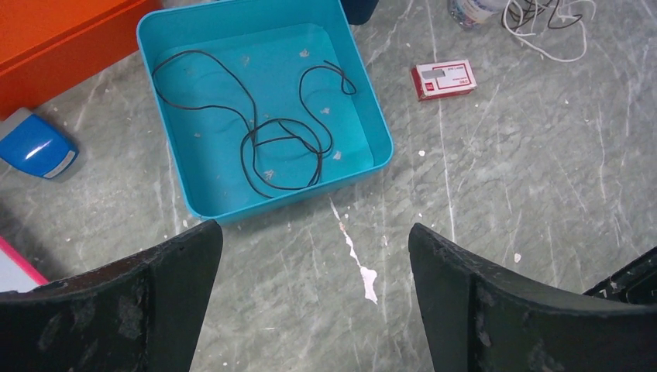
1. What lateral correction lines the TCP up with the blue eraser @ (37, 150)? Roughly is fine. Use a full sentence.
The side-to-side move that centers the gripper on the blue eraser @ (37, 150) is 9 inches to the left.
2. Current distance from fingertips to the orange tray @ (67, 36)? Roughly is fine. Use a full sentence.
The straight-line distance between the gripper tips and the orange tray @ (67, 36) is 11 inches.
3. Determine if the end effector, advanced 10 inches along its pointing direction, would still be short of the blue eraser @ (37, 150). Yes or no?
no
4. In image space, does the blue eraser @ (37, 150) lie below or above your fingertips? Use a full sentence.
In the photo, the blue eraser @ (37, 150) is above the fingertips.
